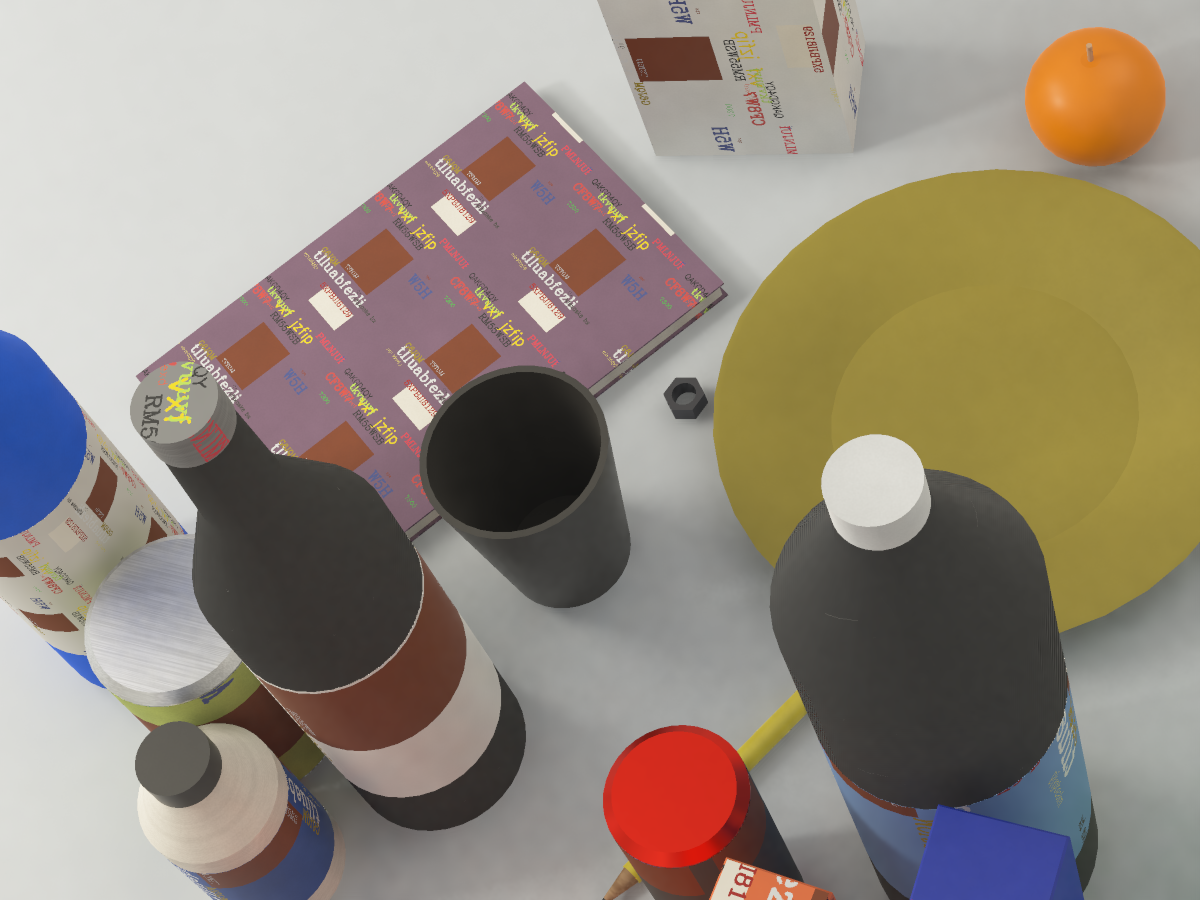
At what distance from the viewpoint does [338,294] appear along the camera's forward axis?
47.51 inches

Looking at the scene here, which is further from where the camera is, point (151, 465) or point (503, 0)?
point (503, 0)

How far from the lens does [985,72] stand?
3.919ft

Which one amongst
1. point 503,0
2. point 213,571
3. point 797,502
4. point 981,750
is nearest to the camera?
point 981,750

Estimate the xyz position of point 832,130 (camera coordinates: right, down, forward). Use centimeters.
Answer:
(10.4, -14.3, 117.6)

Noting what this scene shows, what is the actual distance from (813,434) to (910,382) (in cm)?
4.8

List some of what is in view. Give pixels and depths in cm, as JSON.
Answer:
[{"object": "book", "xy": [452, 299], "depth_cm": 119.1}, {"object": "cup", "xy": [526, 478], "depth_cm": 112.2}]

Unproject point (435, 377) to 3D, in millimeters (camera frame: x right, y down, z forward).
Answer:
(-73, -32, 1173)

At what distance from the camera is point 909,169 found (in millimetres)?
1180

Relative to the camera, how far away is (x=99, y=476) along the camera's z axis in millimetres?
1039

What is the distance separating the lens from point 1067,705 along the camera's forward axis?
0.885m

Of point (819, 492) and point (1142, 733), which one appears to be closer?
point (1142, 733)

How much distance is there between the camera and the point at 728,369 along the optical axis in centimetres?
112.8

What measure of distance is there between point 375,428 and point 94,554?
0.163 m

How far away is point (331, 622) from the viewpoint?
91.9 cm

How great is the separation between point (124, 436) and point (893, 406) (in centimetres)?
35.6

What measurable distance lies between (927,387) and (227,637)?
345mm

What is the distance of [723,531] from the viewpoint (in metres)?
1.116
